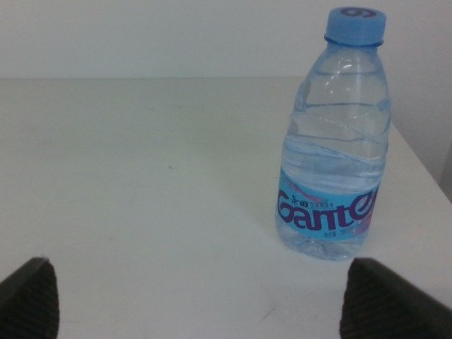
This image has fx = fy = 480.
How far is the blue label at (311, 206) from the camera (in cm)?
31.1
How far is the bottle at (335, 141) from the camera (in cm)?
31.8
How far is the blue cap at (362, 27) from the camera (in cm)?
24.9
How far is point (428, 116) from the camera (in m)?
0.666
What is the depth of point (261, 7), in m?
0.595
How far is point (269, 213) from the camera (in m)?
0.390
